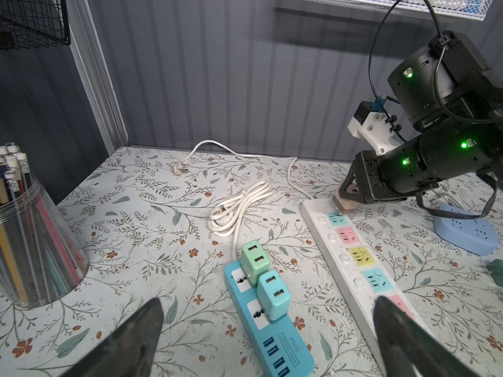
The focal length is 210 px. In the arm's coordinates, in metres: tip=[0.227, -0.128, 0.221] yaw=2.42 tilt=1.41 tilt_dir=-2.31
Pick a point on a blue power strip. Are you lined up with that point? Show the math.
Blue power strip: at (295, 356)
Going straight down, the gripper lands: below the image
Error right in the image: about 0.051 m
Error up in the image: about 0.044 m
Image right, in the arm's axes = (cos(yaw), sin(yaw)) = (cos(2.42), sin(2.42)) = (-0.751, 0.661)
Image up, in the arm's axes = (-sin(yaw), cos(yaw)) = (-0.661, -0.751)
Move = error right * image right + error up * image up = 0.051 * (-0.751, 0.661) + 0.044 * (-0.661, -0.751) = (-0.067, 0.001) m
New position = tip + move = (0.227, -0.128) + (-0.067, 0.001) = (0.160, -0.127) m
Distance to move = sqrt((-0.067)^2 + 0.001^2) = 0.067 m
Lined up (within 0.02 m)? 0.067 >= 0.02, so no
